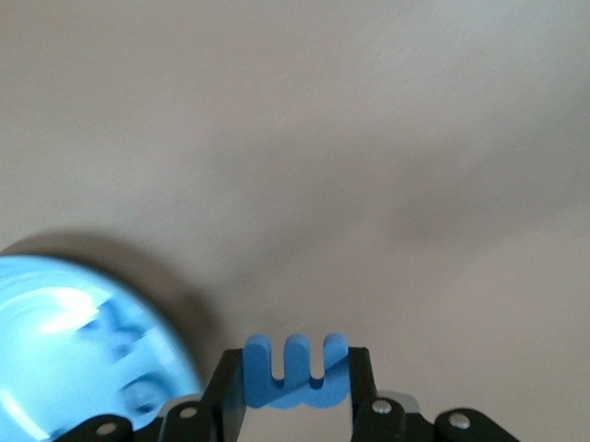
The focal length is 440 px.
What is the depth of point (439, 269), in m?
0.244
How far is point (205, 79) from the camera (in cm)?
23.2
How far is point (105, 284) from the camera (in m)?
0.265
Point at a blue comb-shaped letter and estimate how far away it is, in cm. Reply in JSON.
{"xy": [297, 389], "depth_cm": 14.5}
